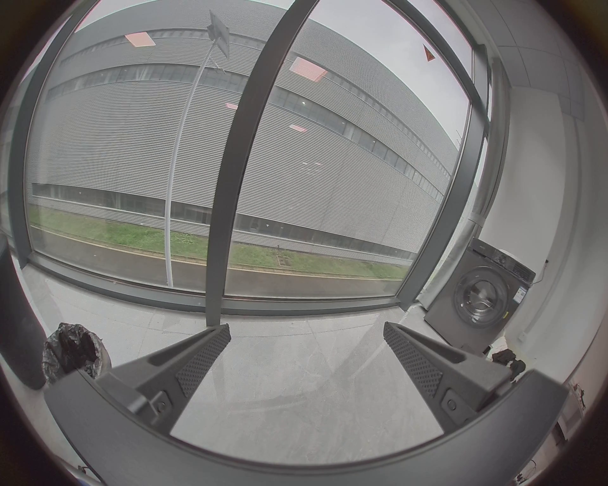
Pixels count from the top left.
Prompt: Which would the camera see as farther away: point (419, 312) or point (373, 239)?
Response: Point (419, 312)

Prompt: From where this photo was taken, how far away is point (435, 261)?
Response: About 109 centimeters

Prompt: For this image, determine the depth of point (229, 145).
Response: About 39 centimeters

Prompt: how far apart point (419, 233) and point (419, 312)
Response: About 79 centimeters

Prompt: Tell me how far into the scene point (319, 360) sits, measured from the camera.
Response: About 67 centimeters

